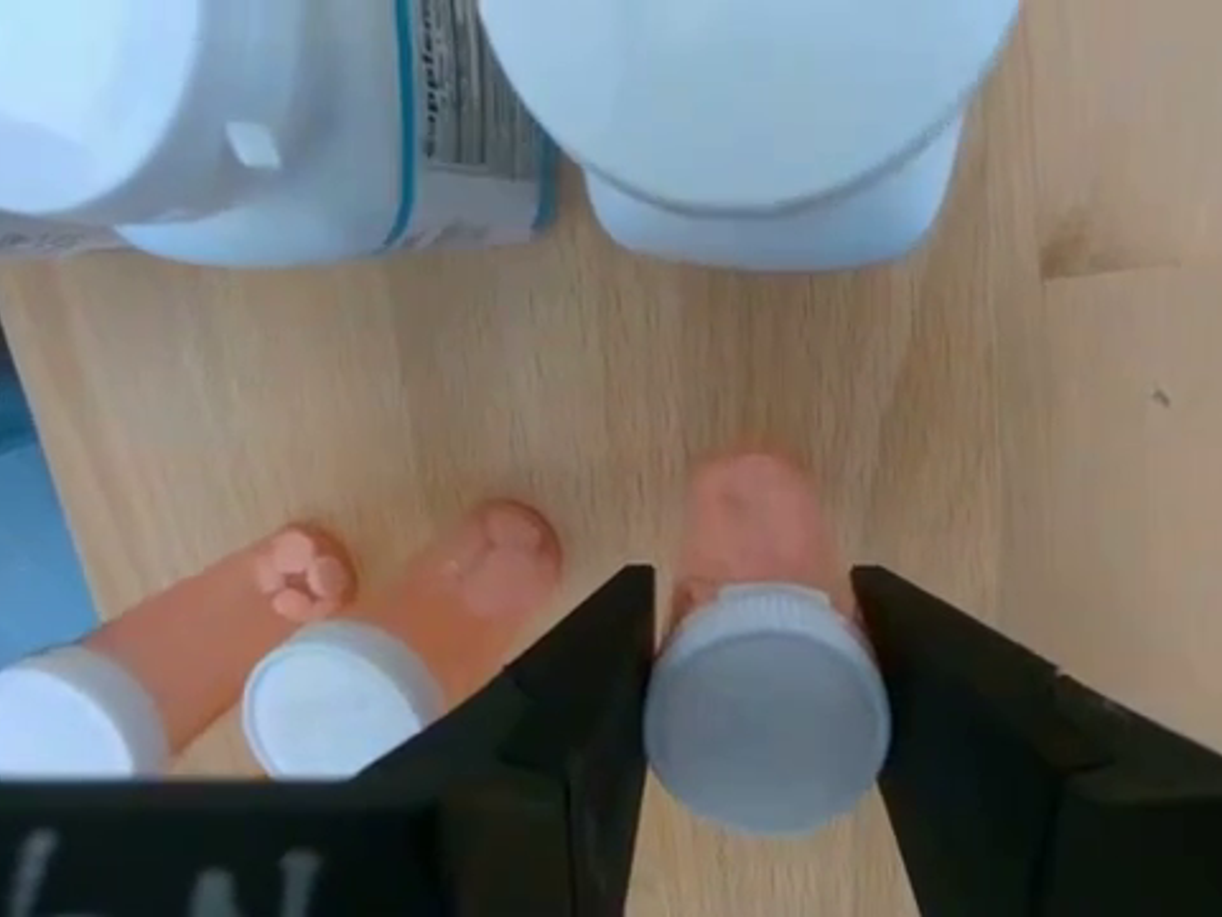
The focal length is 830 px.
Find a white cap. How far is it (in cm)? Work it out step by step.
Position in the image: (770, 709)
Opposite edges: (689, 620), (839, 813)
Size in pixels = √((839 − 689)² + (813 − 620)²) = 244 px
True size ≈ 2.5 cm
Distance from the camera = focal length × true size / size in pixels = 830 × 2.5 / 244 = 8.5 cm
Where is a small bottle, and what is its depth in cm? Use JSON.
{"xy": [372, 673], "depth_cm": 10.9}
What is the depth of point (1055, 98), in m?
0.167
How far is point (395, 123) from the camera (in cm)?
9.0
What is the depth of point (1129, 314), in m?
0.176
